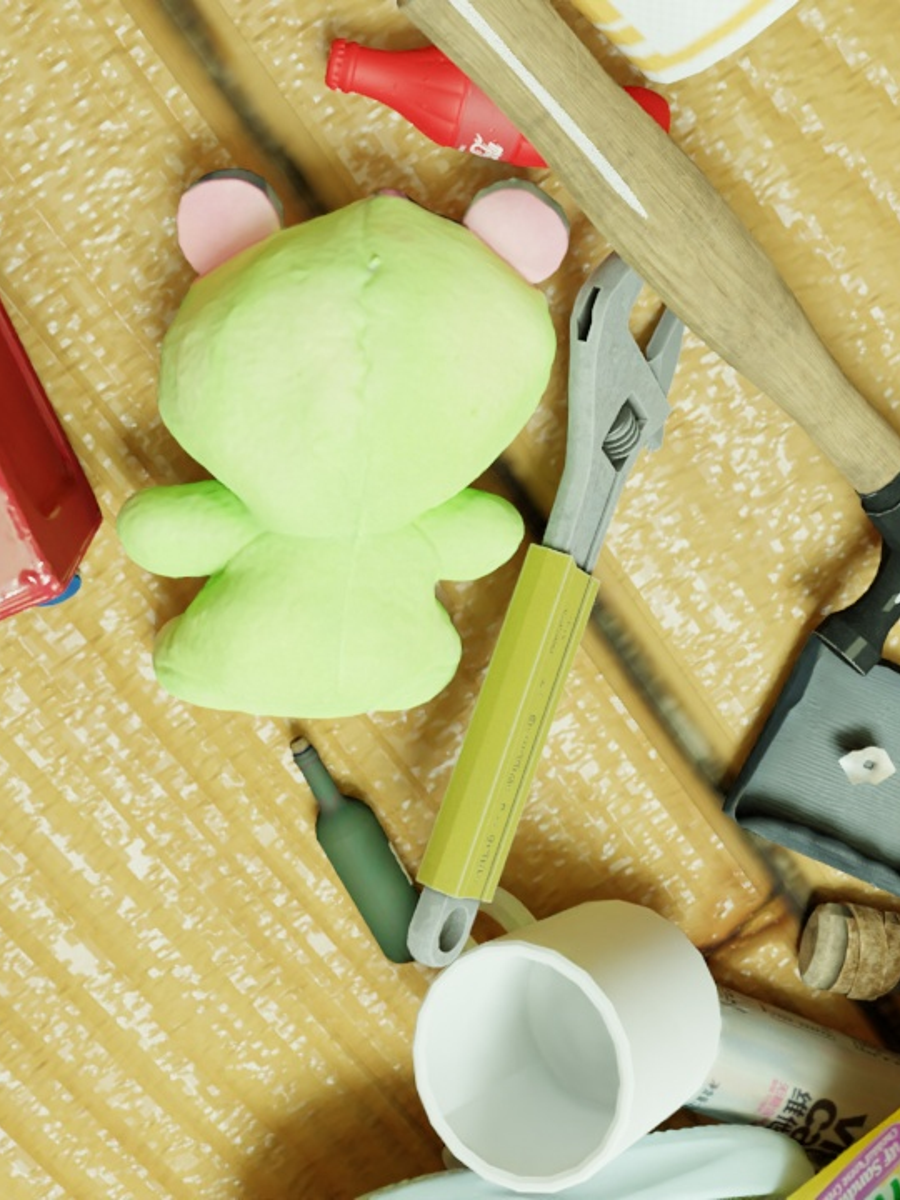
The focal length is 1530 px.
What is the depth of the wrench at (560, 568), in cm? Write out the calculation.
Edge pixels: (633, 270), (438, 970)
True size across the line of sight: about 26.5 cm
Size in the image = sqrt((633 - 438)^2 + (970 - 270)^2) = 727 px
Depth = focal length * true size / size in the image = 1530 * 26.5 / 727 = 55.8 cm
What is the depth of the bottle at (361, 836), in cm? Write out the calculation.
Edge pixels: (292, 742), (411, 958)
True size across the line of sight: about 9.9 cm
Size in the image = sqrt((411 - 292)^2 + (958 - 742)^2) = 247 px
Depth = focal length * true size / size in the image = 1530 * 9.9 / 247 = 61.3 cm
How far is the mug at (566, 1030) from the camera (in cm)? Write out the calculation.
Edge pixels: (438, 1136), (692, 942)
True size across the line of sight: about 12.5 cm
Size in the image = sqrt((692 - 438)^2 + (1136 - 942)^2) = 320 px
Depth = focal length * true size / size in the image = 1530 * 12.5 / 320 = 59.8 cm
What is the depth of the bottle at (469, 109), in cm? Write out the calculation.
Edge pixels: (327, 61), (669, 129)
True size across the line of sight: about 12.2 cm
Size in the image = sqrt((669 - 327)^2 + (129 - 61)^2) = 349 px
Depth = focal length * true size / size in the image = 1530 * 12.2 / 349 = 53.5 cm
